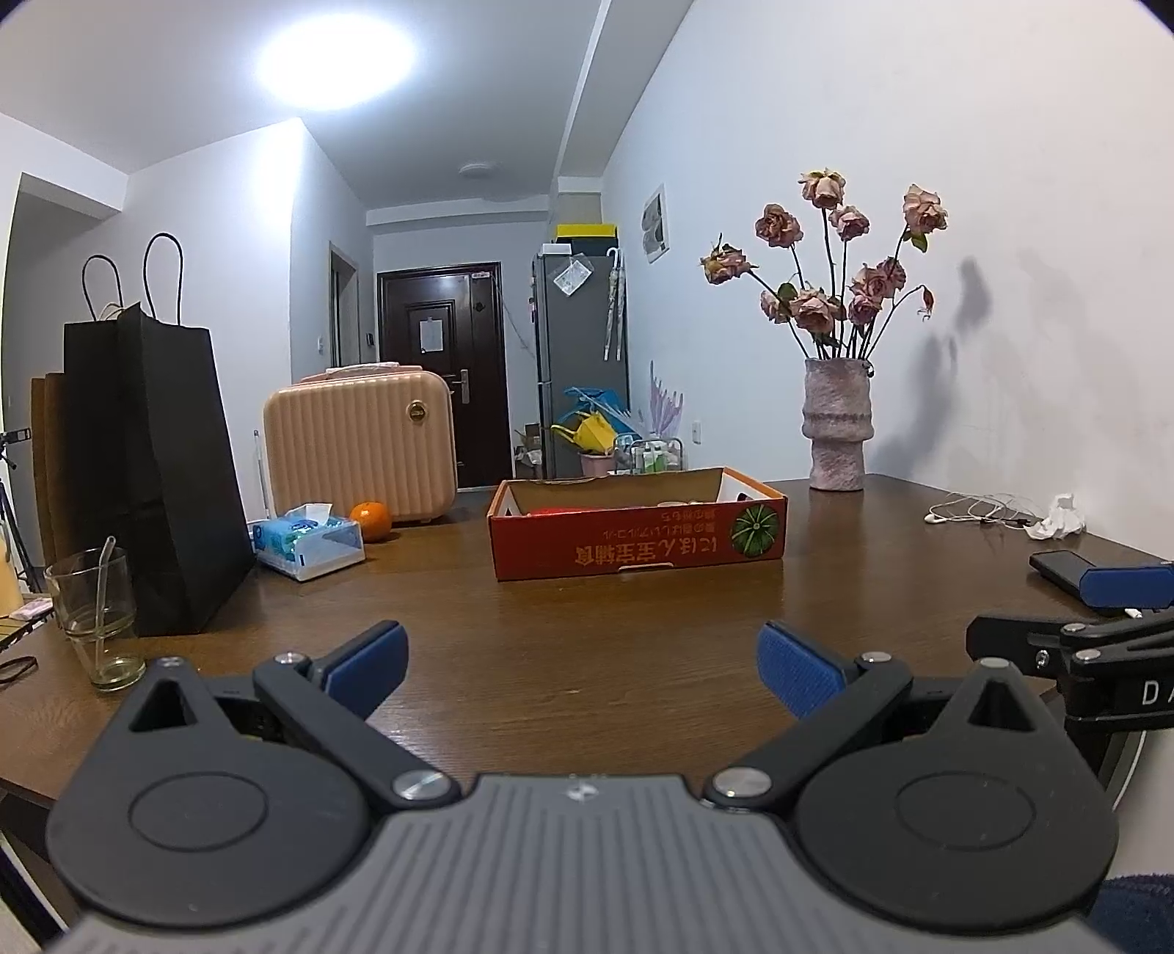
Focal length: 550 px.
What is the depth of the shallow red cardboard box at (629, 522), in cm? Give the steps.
Real size ≈ 32.7 cm
Edge pixels: (488, 532), (788, 511)
Apparent size = sqrt((788 - 488)^2 + (532 - 511)^2) = 301 px
Depth = focal length * real size / apparent size = 550 * 32.7 / 301 = 59.8 cm
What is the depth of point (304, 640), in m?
0.435
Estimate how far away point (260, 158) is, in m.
2.391
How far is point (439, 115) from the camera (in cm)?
279.7
